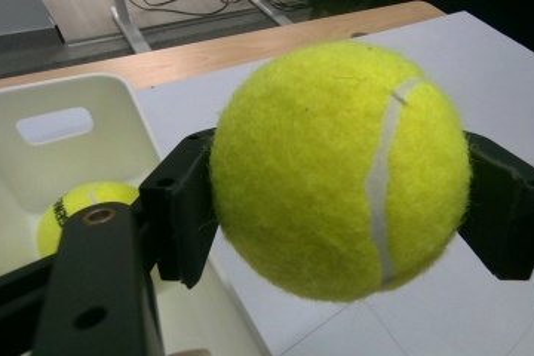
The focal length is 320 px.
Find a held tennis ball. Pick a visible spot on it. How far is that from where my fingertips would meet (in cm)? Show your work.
Where the fingertips would meet: at (325, 164), depth ≈ 10.8 cm
Held tennis ball: at (341, 168), depth ≈ 5.4 cm
Ahead = object depth − fingertip depth = 5.4 − 10.8 = -5.4 cm
Right of the fingertips ≈ 0.0 cm
Down from the fingertips ≈ 0.3 cm
Distance = √(ahead² + right² + down²) = √((-5.4)² + 0.0² + 0.3²) = 5.4 cm
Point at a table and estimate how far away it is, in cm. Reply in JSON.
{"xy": [516, 95], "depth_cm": 46.4}
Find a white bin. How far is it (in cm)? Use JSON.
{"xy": [109, 126], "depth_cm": 23.6}
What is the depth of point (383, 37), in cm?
50.7
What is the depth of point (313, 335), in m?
0.217
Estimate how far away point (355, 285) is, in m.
0.064
